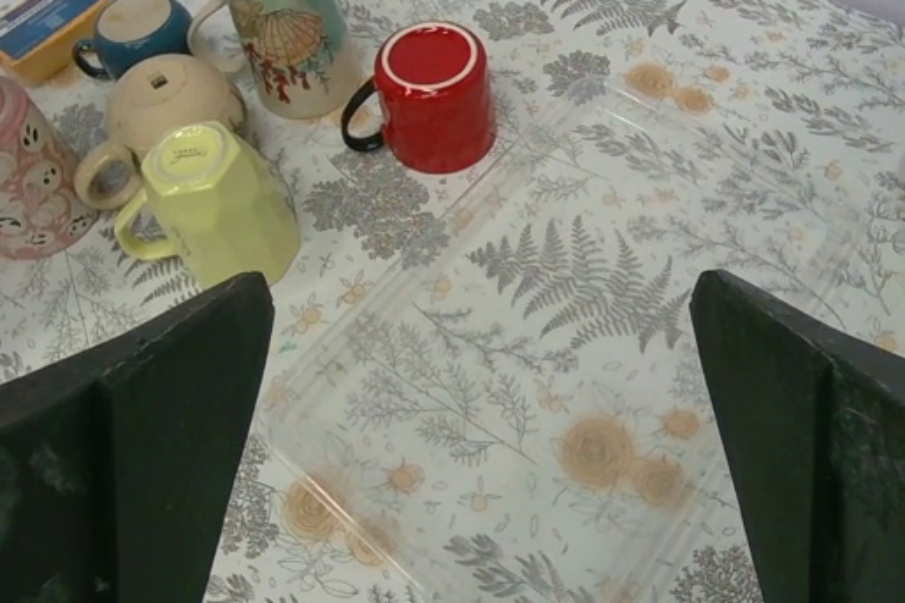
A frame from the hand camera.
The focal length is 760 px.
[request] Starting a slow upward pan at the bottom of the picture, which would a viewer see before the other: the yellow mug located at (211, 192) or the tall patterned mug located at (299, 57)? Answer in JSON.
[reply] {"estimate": "the yellow mug"}
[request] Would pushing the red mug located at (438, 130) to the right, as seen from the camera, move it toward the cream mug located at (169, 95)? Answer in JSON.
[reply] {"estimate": "no"}
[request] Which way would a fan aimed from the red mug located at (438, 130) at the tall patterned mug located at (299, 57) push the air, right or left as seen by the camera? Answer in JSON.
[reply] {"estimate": "left"}
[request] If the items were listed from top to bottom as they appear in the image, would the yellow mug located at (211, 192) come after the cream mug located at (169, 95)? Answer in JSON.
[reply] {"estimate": "yes"}
